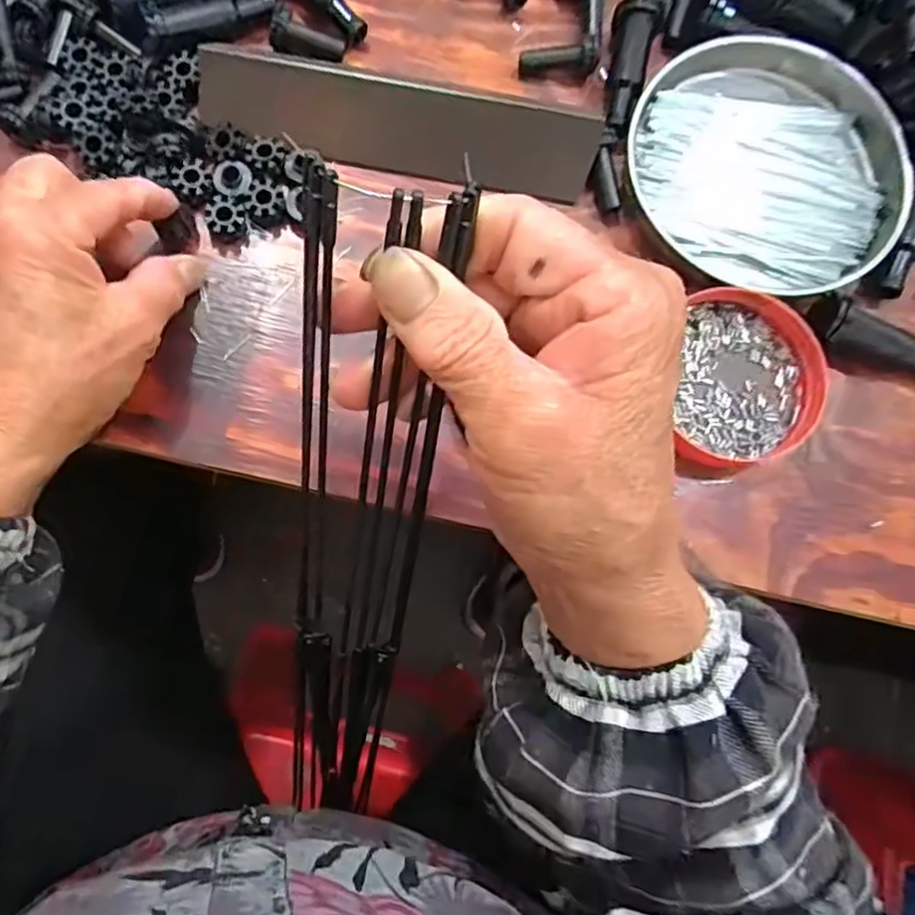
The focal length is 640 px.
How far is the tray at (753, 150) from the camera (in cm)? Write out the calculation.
Endpoints: (627, 166), (913, 166)
Actual size ≈ 14.1 cm
Size in pixels = 913 - 627 = 286 px
Distance from the camera = focal length · actual size / size in pixels = 640 · 14.1 / 286 = 31.6 cm
